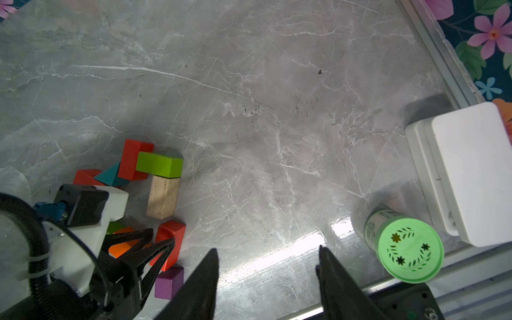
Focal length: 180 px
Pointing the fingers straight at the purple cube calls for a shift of 14.2 centimeters to the left and 19.6 centimeters down.
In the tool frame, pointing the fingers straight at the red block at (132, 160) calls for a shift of 21.0 centimeters to the left and 4.7 centimeters down.
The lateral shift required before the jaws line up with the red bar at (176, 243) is 13.7 centimeters to the left.
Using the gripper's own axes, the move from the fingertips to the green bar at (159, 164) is 16.3 centimeters to the left, 4.9 centimeters down and 18.5 centimeters forward.
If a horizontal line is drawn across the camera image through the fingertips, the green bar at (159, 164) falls above it.
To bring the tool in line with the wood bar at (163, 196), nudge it left.
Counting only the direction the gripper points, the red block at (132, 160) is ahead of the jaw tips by 19.4 centimeters.
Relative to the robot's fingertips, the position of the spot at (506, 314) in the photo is lower.
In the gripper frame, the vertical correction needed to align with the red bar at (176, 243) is 15.7 centimeters down.
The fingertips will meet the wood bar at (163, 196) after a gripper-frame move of 15.4 centimeters to the left, 8.9 centimeters down and 16.1 centimeters forward.
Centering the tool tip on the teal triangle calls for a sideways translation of 24.9 centimeters to the left.
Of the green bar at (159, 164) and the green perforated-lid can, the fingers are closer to the green perforated-lid can.
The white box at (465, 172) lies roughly 25.9 centimeters from the fingertips.
